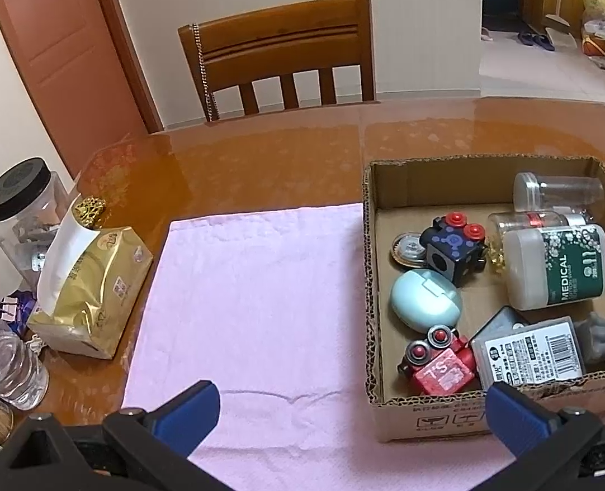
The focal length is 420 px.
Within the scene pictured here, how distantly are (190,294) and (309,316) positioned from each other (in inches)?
5.12

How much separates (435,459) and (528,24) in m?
4.076

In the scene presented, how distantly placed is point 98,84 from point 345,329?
1936 millimetres

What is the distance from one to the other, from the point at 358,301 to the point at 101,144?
1.799 metres

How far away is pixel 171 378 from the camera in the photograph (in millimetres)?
350

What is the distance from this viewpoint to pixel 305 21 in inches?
29.90

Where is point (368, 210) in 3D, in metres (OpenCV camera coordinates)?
(0.055, -0.030, 0.348)

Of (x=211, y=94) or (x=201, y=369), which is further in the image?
(x=211, y=94)

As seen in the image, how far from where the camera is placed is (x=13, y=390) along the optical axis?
333mm

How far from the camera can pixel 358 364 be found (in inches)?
12.86

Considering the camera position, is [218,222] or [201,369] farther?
[218,222]

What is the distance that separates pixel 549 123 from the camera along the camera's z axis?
0.534 m

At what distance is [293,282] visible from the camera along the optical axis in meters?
0.400

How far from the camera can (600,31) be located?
98.20 inches

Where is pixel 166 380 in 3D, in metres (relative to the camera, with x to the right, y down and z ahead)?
(-0.125, 0.119, 0.350)

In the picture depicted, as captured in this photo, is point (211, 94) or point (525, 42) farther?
point (525, 42)

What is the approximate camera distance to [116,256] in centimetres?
39.9

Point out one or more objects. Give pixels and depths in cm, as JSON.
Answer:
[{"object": "mint case", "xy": [422, 300], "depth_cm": 31.1}, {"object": "gold tissue pack", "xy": [84, 291], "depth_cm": 36.8}, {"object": "red cube toy", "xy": [439, 367], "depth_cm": 26.9}, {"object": "table", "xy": [274, 158], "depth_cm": 55.8}, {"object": "black-lidded jar", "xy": [20, 202], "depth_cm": 37.8}, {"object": "green medical swab jar", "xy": [554, 269], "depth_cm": 27.8}]
